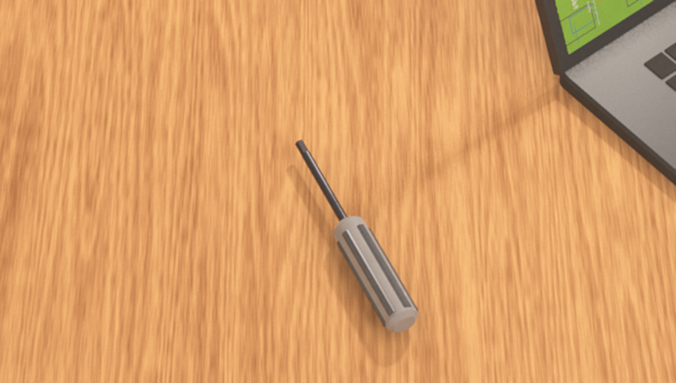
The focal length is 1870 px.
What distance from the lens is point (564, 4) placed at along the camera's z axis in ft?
3.839

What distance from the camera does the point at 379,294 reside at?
1064 mm

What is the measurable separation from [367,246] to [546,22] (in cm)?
19.8

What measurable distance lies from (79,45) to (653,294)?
15.43 inches

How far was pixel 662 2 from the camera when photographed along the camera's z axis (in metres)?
1.222

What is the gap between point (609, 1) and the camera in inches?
46.95

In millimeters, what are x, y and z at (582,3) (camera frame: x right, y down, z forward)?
(154, -118, 1179)

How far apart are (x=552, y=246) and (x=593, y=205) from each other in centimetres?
4.2

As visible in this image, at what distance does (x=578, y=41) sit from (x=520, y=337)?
0.216m

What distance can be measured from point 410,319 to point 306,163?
0.127 m

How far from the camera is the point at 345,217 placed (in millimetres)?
1102

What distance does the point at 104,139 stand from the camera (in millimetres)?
1144

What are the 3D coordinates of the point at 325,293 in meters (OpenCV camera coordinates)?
(-0.007, 0.059, 1.084)

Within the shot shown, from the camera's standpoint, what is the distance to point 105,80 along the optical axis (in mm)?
1172

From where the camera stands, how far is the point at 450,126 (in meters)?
1.167

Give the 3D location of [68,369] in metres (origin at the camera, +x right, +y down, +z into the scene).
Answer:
(-0.150, 0.099, 1.042)

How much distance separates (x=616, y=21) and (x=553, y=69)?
54 mm

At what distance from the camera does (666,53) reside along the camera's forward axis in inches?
47.23
